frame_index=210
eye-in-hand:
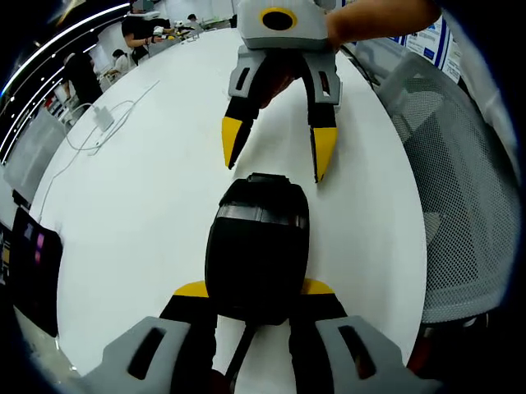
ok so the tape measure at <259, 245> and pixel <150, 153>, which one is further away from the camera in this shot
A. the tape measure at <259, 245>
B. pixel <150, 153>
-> B.
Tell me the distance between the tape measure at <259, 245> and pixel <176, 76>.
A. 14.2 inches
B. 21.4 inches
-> B.
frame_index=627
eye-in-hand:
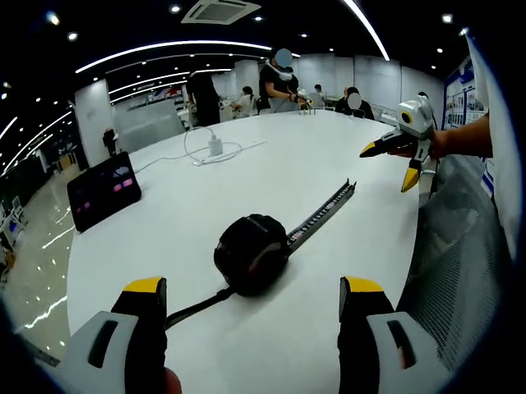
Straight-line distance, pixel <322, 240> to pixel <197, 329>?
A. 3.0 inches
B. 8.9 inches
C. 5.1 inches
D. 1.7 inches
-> B.
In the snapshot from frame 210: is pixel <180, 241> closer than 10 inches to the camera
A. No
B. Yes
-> B.
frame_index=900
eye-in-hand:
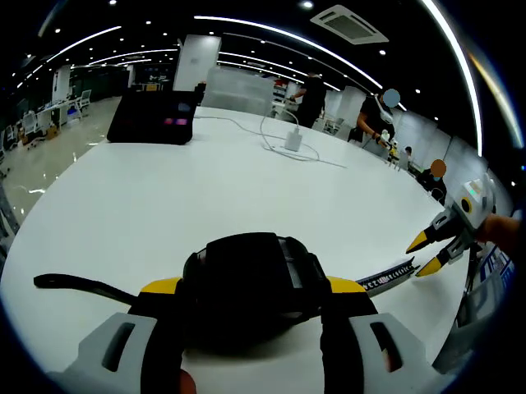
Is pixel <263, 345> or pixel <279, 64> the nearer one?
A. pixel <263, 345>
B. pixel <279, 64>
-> A.
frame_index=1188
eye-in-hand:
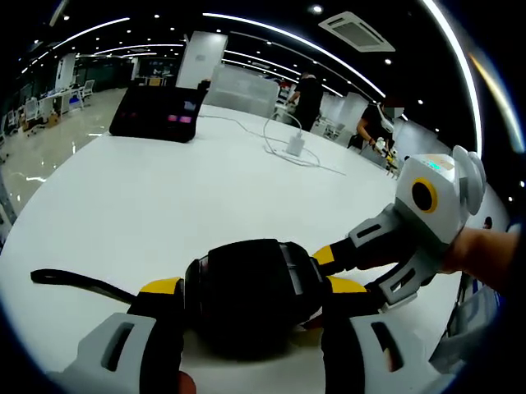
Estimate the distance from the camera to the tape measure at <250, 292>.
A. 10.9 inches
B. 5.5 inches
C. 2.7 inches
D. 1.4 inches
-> C.
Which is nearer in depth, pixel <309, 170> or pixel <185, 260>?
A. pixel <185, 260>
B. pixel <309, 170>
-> A.
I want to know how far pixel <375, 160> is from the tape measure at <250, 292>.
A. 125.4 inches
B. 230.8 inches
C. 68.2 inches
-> C.
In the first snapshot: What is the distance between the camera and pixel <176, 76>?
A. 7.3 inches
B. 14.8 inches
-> B.
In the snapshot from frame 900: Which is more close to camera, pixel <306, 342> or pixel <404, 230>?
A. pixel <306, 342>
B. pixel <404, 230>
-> A.
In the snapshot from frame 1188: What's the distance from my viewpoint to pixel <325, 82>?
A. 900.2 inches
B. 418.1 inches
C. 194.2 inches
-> C.
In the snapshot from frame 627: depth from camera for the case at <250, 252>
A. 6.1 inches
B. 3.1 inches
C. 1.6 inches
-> A.
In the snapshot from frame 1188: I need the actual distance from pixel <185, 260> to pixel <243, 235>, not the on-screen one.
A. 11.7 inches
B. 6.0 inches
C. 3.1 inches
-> C.
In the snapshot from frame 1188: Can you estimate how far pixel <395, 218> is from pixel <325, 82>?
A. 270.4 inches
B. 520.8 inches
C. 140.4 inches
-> A.
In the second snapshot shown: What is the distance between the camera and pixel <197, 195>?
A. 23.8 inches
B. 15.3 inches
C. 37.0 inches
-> B.
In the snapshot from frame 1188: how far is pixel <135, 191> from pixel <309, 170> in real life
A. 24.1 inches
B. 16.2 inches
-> B.
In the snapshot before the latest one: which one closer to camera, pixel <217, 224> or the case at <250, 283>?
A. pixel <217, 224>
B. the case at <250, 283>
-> B.
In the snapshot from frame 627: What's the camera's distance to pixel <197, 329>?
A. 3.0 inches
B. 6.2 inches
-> B.
